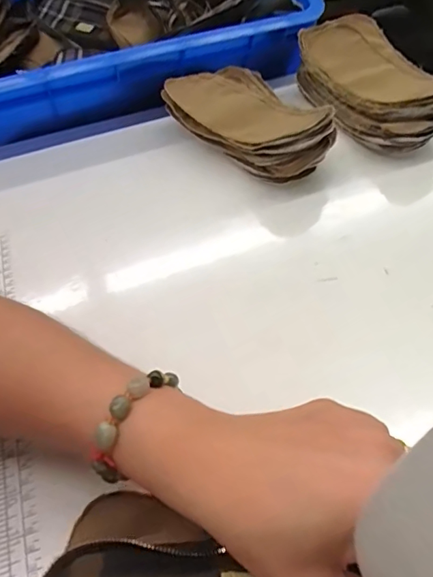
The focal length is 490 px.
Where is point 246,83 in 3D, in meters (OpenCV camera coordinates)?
(0.033, -0.232, 0.552)

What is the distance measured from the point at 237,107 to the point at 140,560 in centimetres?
42.6

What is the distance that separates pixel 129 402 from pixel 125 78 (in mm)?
443

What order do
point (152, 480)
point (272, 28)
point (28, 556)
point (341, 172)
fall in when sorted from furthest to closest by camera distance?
point (272, 28)
point (341, 172)
point (28, 556)
point (152, 480)

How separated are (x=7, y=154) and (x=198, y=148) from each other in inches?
8.86

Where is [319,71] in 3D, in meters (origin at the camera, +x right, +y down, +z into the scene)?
(0.114, -0.242, 0.548)

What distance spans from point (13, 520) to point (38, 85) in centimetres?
44.0

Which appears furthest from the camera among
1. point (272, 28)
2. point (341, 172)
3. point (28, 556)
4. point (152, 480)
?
point (272, 28)

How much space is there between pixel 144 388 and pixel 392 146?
0.371m

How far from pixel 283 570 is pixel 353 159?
1.347 ft

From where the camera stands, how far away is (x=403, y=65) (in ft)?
1.783

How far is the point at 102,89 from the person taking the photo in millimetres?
563

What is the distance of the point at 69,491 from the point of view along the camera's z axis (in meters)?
0.295

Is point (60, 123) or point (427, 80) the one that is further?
point (60, 123)

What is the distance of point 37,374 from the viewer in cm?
26.8

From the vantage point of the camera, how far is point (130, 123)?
22.95 inches

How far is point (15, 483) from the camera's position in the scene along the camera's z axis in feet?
0.974

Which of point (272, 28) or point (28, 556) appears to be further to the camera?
point (272, 28)

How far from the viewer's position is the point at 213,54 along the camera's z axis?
57.9 cm

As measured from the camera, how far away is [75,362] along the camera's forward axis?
274 millimetres

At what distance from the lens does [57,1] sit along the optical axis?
716mm

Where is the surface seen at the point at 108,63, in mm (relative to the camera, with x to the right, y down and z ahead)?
(-119, -248, 532)

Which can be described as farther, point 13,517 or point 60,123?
point 60,123
